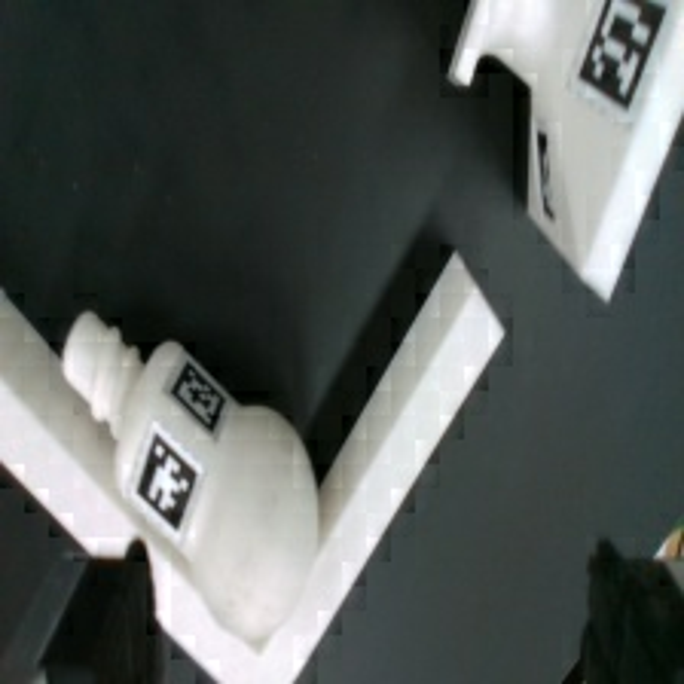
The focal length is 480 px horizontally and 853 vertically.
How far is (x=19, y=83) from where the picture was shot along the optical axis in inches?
8.07

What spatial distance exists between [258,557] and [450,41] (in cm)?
15.5

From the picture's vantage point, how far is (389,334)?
25.0 centimetres

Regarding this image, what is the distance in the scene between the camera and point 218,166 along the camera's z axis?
0.22 meters

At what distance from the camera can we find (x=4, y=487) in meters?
0.24

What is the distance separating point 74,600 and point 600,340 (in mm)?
264

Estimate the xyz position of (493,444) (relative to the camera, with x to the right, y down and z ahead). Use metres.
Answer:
(0.083, 0.034, 0.272)

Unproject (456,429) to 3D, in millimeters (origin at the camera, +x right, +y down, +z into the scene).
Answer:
(61, 29, 268)

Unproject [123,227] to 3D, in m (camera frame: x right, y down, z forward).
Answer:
(-0.103, -0.028, 0.223)

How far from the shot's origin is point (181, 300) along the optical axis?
234 millimetres

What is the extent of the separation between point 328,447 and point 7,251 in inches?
6.29

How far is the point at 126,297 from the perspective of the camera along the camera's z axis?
9.08 inches

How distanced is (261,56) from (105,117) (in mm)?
70

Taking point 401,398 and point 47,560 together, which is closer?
point 401,398

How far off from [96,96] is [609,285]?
20.8 centimetres

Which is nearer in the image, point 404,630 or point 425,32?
point 425,32

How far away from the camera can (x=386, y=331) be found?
250mm

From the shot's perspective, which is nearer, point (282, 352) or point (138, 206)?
point (138, 206)

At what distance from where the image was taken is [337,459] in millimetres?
258

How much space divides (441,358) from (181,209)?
0.13 m

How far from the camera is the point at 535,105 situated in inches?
7.88

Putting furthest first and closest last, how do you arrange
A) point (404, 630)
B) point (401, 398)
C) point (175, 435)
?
point (404, 630) > point (401, 398) > point (175, 435)

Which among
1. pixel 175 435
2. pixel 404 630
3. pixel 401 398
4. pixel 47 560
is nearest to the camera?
pixel 175 435
